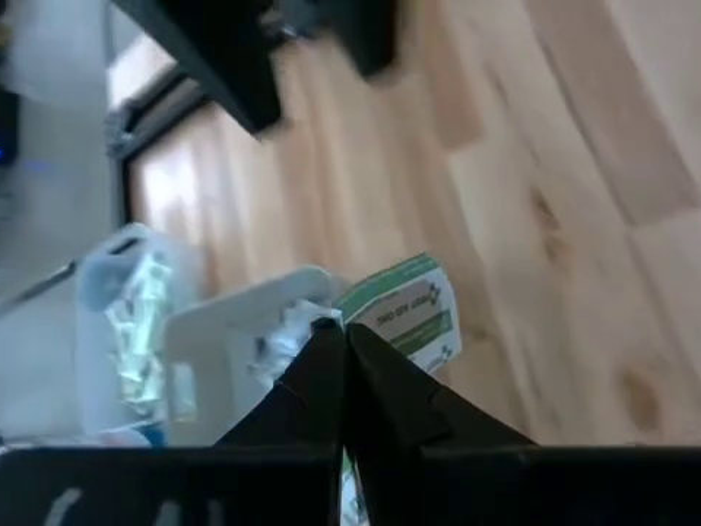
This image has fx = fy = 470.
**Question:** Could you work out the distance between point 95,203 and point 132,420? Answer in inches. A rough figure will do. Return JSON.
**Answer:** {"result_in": 86}

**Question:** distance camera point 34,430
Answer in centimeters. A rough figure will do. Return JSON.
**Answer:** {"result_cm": 233}

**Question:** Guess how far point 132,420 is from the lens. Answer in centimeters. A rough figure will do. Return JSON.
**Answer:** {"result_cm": 49}

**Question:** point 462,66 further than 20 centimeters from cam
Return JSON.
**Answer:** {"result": true}

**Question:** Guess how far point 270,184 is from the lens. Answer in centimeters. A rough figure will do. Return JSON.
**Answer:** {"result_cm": 48}

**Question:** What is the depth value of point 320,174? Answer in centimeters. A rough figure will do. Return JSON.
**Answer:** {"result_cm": 45}

